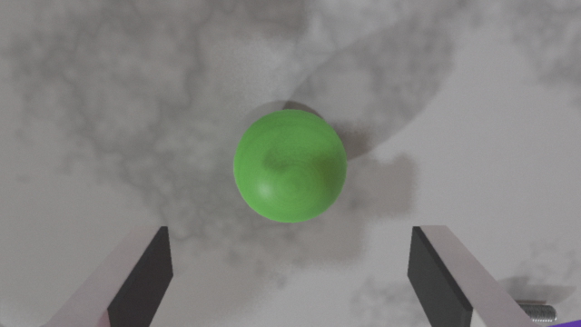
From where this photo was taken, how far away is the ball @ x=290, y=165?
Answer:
Roughly 12.7 cm
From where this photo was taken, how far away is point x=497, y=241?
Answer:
Roughly 18.6 cm
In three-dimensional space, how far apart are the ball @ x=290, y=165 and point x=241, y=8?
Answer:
Roughly 6.7 cm
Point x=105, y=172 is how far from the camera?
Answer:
Roughly 17.0 cm
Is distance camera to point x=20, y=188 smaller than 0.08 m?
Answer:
Nope
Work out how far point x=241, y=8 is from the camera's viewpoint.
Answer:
Roughly 15.0 cm
